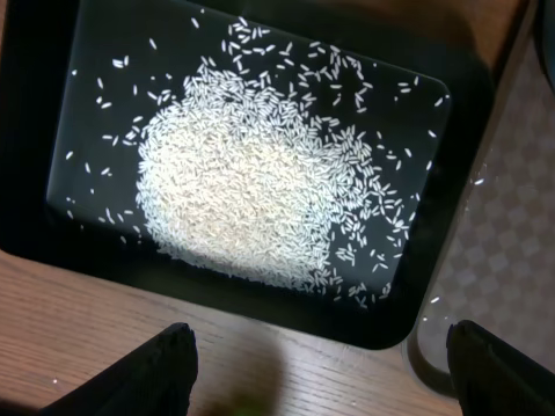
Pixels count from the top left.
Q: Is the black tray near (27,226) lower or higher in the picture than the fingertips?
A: The black tray near (27,226) is higher in the picture.
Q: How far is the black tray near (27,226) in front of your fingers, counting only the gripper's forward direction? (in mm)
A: About 143 millimetres, forward only.
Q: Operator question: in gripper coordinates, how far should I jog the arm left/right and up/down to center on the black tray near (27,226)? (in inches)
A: It's 7.5 inches left and 1.8 inches down in the gripper's frame.
